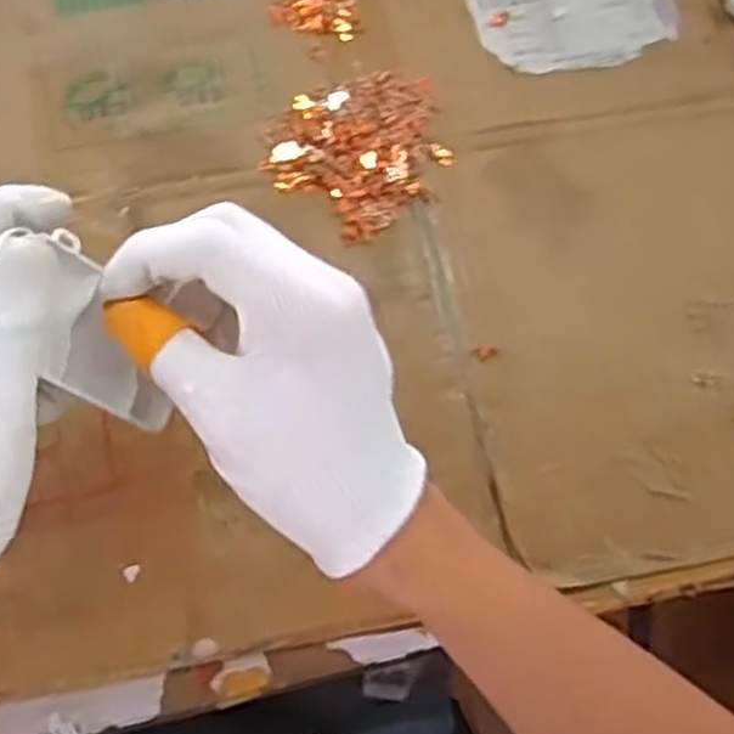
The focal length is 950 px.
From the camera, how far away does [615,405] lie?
51.2cm

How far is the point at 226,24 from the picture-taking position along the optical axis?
1.661 feet

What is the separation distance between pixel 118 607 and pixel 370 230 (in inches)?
8.86

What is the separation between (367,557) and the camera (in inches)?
12.81

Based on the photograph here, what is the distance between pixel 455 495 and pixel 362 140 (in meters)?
0.187

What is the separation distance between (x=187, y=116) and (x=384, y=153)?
0.352 feet

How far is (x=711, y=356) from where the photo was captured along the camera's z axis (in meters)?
0.530

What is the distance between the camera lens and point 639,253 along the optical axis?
0.527m

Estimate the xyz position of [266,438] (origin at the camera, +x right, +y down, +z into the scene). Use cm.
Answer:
(-3.4, 2.3, 31.6)

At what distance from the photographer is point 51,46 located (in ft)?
1.587

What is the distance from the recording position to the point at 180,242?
312 mm

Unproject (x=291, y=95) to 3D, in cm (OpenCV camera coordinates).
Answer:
(-4.1, -14.8, 50.4)

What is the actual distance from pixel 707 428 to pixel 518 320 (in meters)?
0.104

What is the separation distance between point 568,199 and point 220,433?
0.934ft

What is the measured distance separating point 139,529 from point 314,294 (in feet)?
0.641

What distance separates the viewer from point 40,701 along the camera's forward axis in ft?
1.423

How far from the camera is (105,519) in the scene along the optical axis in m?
0.451

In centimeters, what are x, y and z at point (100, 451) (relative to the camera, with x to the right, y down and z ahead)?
(-13.0, 4.1, 45.4)
